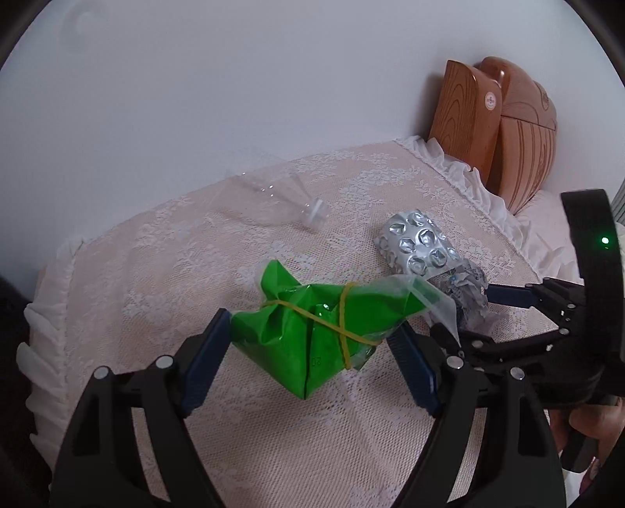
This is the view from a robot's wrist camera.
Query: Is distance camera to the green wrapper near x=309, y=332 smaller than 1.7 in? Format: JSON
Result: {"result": false}
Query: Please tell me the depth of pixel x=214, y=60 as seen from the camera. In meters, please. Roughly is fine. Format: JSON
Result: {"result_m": 0.18}
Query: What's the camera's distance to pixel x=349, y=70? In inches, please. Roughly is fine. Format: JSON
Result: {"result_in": 10}
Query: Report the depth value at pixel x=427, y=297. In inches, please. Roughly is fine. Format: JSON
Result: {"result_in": 4}
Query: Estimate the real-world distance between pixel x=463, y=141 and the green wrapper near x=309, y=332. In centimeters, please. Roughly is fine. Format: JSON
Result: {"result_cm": 42}
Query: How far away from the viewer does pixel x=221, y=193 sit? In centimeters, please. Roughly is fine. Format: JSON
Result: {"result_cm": 28}
